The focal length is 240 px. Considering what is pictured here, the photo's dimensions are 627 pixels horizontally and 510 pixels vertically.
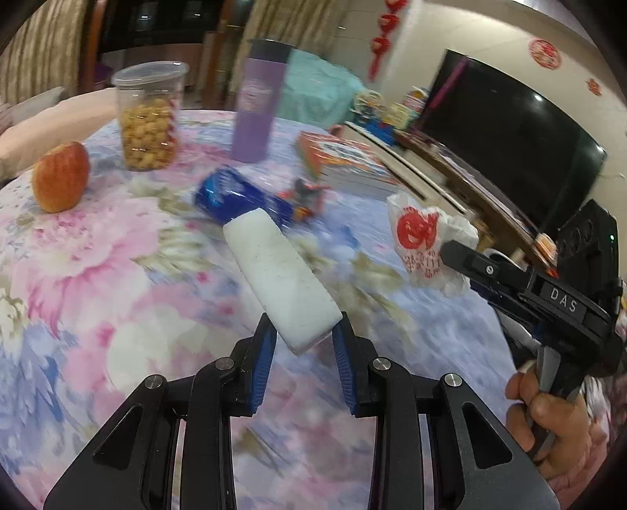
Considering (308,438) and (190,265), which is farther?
(190,265)

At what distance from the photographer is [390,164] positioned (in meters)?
1.42

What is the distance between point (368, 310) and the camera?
0.686 feet

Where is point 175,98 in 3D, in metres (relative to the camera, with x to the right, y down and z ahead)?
(-0.163, -0.206, 0.231)

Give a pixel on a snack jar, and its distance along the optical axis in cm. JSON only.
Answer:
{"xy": [151, 117], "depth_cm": 22.5}

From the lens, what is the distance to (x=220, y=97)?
204.1cm

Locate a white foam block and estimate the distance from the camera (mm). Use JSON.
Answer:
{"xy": [280, 274], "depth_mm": 111}

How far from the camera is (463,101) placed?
3.250 ft

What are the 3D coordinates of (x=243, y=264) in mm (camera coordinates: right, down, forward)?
(-29, 3, 116)

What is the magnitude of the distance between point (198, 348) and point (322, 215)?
21.2 cm

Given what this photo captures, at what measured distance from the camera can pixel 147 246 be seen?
189 millimetres

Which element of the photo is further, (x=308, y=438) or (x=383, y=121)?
(x=383, y=121)

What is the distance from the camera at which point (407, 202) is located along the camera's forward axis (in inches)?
6.28

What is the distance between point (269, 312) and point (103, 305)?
0.475ft

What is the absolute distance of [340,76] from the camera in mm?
1556

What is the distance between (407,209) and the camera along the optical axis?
15.9 centimetres

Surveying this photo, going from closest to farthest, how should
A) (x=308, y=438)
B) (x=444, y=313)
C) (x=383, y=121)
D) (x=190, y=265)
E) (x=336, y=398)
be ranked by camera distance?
(x=308, y=438) < (x=336, y=398) < (x=190, y=265) < (x=444, y=313) < (x=383, y=121)

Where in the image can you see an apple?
(61, 176)

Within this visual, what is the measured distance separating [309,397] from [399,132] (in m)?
1.63

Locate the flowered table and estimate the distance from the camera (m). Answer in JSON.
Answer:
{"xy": [118, 294], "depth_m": 0.149}

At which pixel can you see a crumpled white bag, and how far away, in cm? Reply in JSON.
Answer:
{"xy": [425, 239], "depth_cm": 15.5}

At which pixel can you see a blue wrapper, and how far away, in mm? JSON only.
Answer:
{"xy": [231, 194], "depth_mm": 208}

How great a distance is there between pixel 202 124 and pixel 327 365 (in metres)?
0.50
